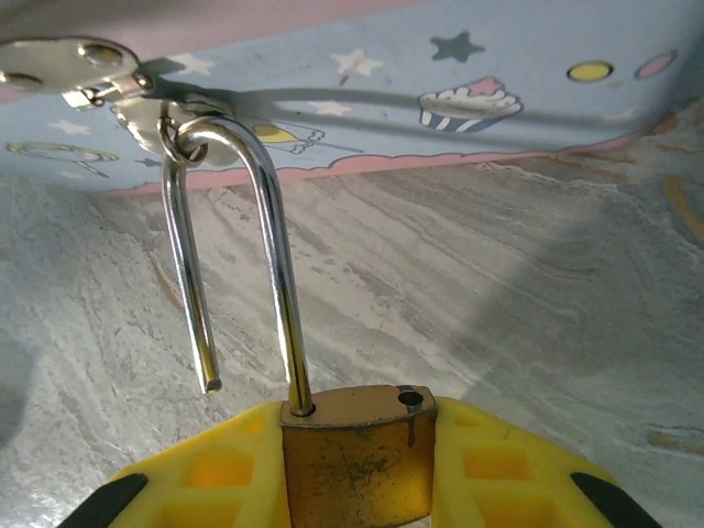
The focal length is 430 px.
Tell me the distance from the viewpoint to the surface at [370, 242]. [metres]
0.107 m
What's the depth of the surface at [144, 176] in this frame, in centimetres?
12.0 cm
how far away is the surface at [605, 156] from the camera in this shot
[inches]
3.5 in
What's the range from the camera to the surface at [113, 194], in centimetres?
14.2 cm
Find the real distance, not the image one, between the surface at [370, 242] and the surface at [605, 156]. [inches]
2.1 in
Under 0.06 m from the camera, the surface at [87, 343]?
no
